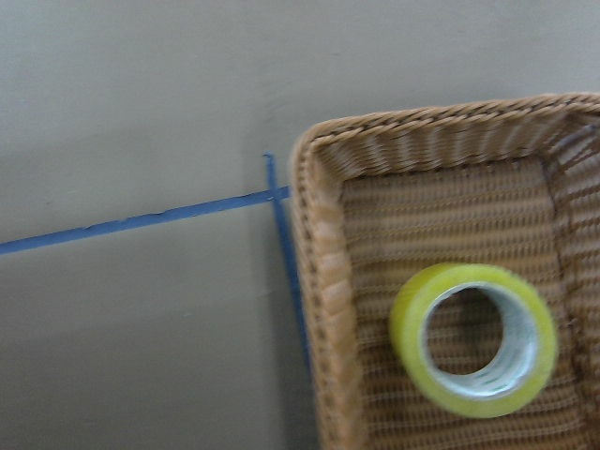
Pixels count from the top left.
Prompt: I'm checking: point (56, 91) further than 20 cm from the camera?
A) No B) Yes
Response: B

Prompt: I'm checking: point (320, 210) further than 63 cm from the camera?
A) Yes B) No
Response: B

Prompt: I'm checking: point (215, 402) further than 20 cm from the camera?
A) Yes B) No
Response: A

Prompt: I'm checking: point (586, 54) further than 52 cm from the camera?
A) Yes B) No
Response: B

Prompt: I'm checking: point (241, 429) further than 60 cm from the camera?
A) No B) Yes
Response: A

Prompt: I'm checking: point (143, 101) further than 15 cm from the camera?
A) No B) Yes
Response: B

